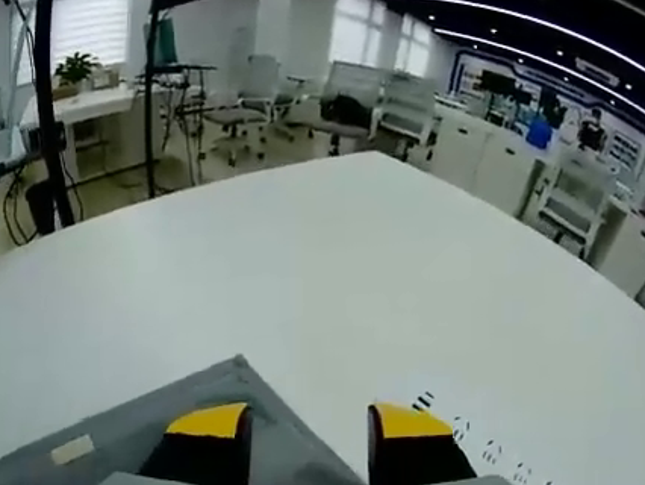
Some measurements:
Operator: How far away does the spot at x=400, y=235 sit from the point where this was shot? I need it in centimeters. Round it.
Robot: 50
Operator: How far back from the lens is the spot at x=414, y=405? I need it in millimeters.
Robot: 251
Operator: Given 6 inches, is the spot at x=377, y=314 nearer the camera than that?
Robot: no
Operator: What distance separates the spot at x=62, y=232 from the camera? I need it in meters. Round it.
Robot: 0.37
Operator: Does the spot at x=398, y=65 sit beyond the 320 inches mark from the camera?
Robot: no
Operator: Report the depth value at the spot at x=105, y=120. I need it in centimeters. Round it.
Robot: 243
